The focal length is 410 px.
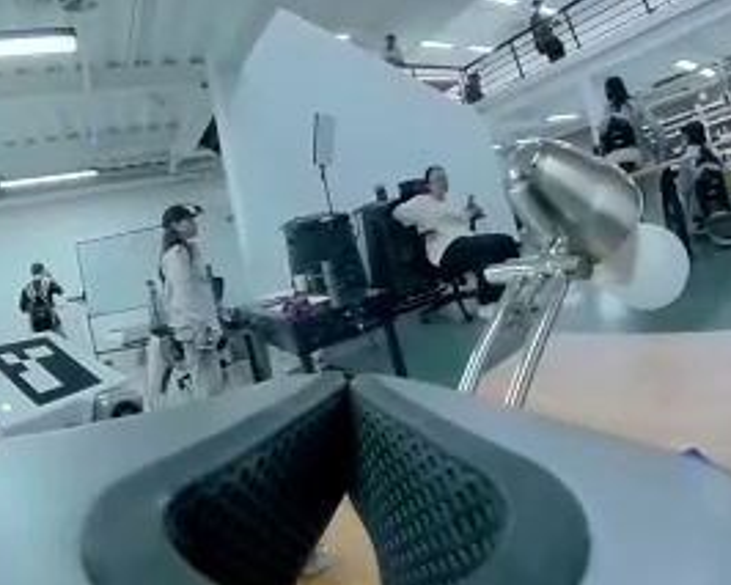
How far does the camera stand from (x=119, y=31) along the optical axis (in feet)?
7.31

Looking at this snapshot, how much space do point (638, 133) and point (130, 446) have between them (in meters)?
3.45

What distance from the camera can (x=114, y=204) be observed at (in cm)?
418.1

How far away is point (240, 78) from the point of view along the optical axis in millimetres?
2959

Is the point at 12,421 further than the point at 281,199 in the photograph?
No

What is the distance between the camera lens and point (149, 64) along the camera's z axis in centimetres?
280.8

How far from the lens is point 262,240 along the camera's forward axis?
3.26 m

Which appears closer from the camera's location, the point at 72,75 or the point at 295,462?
the point at 295,462

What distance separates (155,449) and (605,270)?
0.21 meters

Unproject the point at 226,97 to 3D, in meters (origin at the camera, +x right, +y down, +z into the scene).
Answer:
(-1.120, -1.510, 2.941)

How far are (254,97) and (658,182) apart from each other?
3.22 metres

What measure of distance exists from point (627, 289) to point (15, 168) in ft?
16.75

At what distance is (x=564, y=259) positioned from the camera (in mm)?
188

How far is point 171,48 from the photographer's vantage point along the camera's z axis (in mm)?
2653

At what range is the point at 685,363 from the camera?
0.69 meters

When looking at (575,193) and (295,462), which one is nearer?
(295,462)

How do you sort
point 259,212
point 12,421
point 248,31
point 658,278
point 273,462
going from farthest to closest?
point 259,212 > point 248,31 > point 658,278 > point 12,421 > point 273,462

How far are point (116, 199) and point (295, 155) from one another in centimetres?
240.2

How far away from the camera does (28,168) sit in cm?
350.0

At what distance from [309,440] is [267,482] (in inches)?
0.61

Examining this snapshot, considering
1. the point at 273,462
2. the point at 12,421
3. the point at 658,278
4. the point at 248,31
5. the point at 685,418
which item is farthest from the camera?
the point at 248,31

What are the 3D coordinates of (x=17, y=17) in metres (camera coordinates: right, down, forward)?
(-2.157, -1.530, 1.696)

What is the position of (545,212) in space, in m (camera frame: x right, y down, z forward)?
(0.086, -0.035, 0.186)
